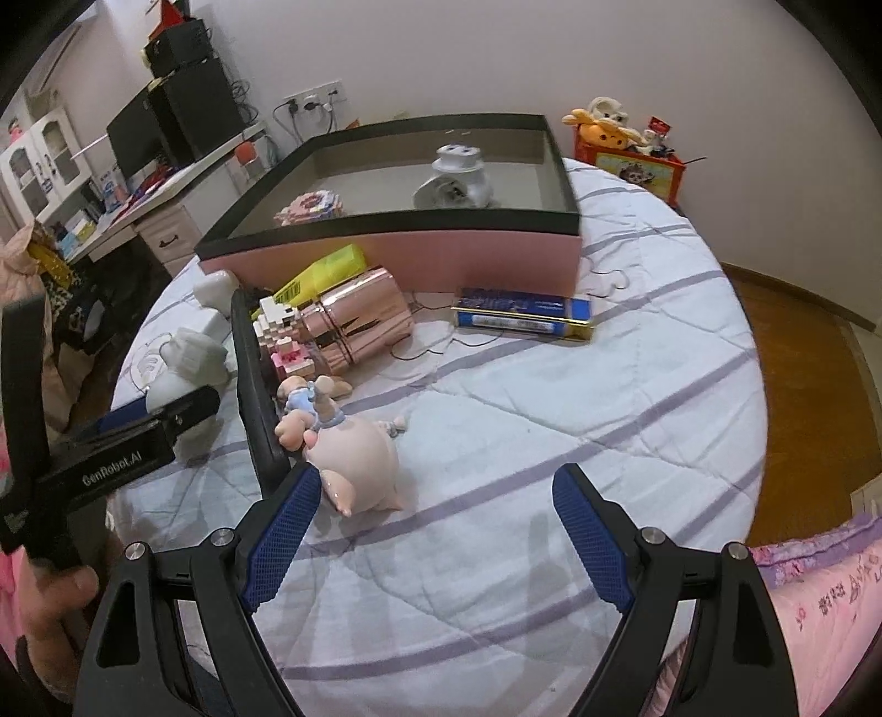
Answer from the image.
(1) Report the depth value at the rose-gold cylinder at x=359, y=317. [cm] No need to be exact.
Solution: About 17 cm
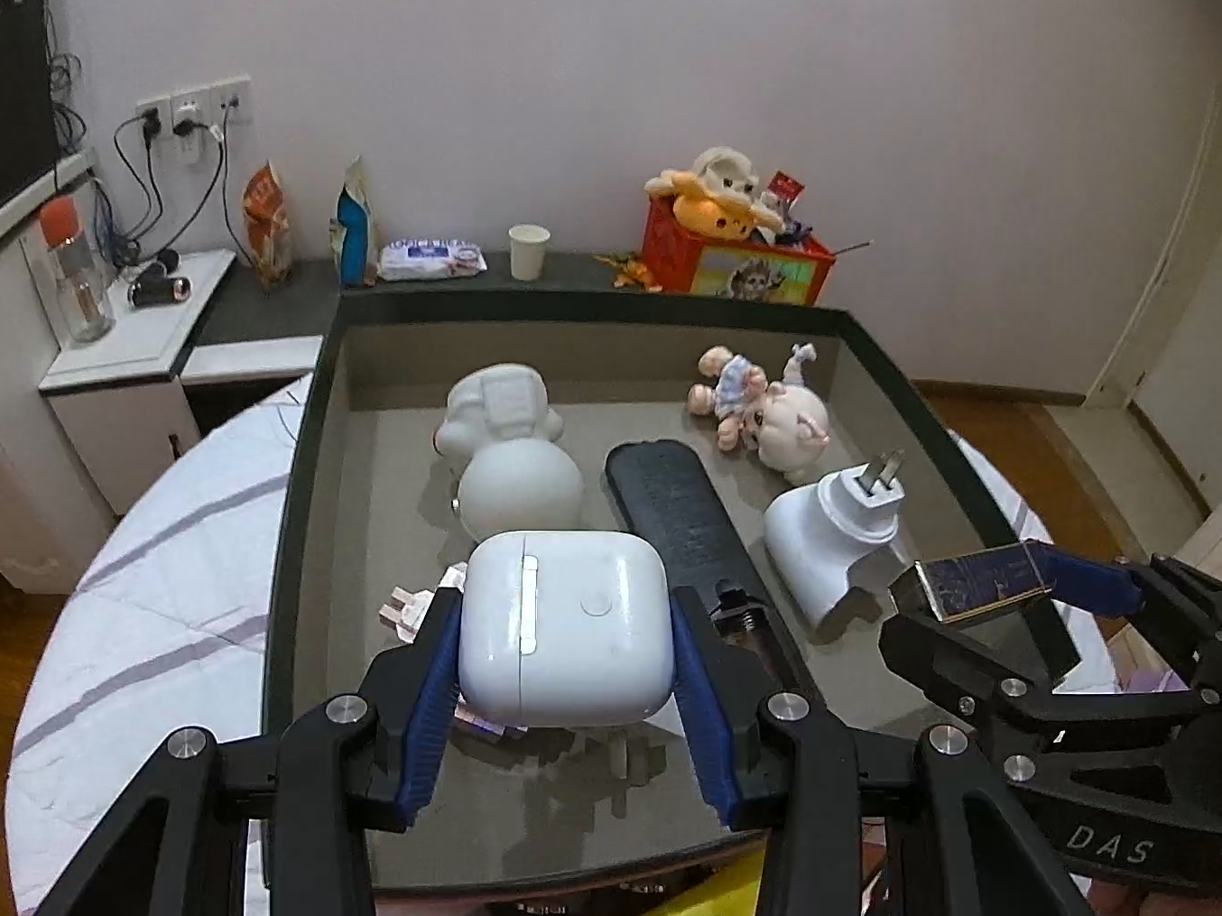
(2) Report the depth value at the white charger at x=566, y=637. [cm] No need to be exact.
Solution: About 10 cm
